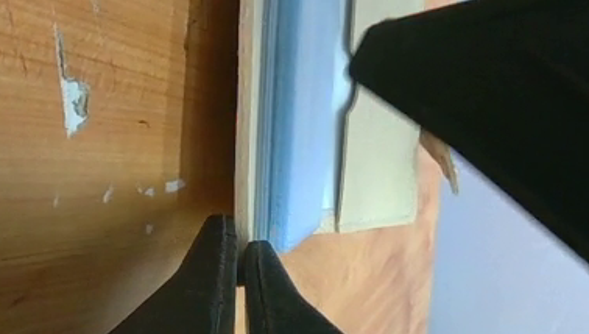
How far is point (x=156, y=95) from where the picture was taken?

13.7 centimetres.

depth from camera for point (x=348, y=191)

21.7 centimetres.

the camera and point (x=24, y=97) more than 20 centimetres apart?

No.

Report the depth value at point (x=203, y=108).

15.8 centimetres.

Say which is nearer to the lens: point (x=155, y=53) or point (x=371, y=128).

Point (x=155, y=53).

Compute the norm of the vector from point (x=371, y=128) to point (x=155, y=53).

10.7 centimetres.

